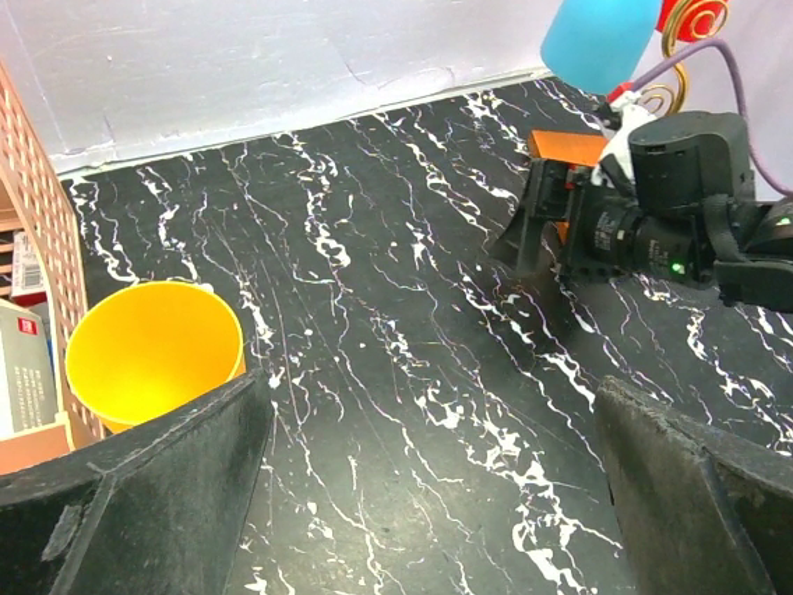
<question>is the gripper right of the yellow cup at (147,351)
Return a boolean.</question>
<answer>true</answer>
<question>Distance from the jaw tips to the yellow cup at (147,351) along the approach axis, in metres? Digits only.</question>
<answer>0.111</answer>
